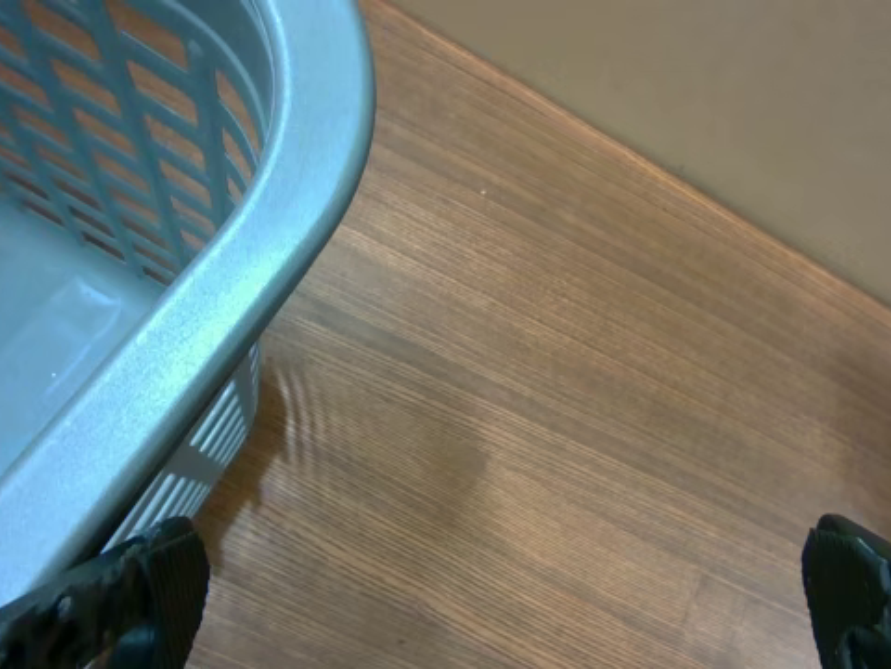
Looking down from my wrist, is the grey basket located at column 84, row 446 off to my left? Yep.
